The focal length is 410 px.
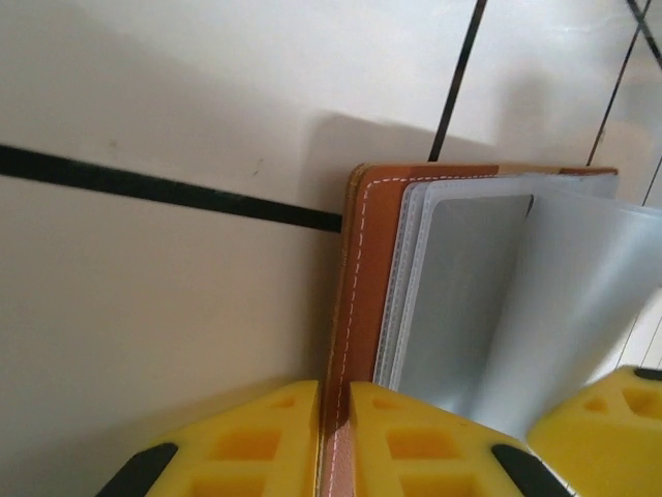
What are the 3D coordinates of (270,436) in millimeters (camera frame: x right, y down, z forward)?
(-10, 32, 71)

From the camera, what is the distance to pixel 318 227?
0.284ft

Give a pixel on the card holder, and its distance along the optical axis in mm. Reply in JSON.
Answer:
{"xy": [370, 269], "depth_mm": 87}

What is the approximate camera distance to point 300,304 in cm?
9.0

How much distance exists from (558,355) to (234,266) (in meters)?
0.105

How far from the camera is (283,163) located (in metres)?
0.077

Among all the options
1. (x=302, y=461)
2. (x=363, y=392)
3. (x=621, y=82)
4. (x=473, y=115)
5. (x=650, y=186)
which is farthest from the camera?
(x=650, y=186)

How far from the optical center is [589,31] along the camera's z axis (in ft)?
0.440

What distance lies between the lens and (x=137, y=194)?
62 mm

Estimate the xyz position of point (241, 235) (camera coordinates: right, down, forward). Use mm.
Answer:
(-16, -3, 76)

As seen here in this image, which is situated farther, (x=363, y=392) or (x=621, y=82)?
(x=621, y=82)

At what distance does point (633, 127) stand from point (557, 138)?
0.077m

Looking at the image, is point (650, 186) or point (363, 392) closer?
point (363, 392)

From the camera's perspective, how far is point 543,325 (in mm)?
126

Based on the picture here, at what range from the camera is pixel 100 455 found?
0.071m

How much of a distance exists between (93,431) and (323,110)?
0.070 metres

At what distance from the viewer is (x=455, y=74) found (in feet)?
0.326

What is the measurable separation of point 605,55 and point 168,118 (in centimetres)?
15.9
